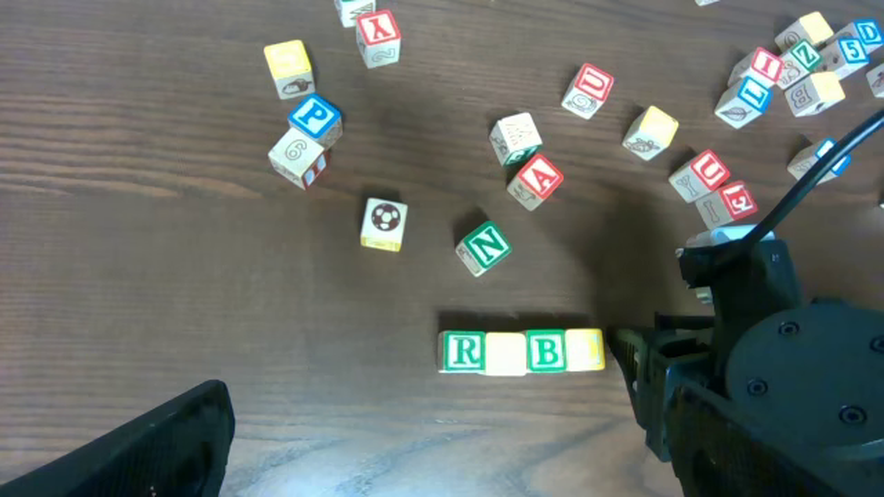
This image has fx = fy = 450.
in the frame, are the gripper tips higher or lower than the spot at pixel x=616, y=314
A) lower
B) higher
A)
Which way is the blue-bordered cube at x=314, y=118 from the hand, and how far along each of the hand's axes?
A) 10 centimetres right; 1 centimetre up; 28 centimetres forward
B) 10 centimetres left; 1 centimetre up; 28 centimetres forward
B)
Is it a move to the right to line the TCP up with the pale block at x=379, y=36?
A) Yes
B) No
B)
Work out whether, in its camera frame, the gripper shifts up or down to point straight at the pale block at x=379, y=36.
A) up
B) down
A)
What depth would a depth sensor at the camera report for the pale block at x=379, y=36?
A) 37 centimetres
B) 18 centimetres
A)
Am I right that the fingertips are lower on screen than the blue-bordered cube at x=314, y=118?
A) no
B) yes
B)
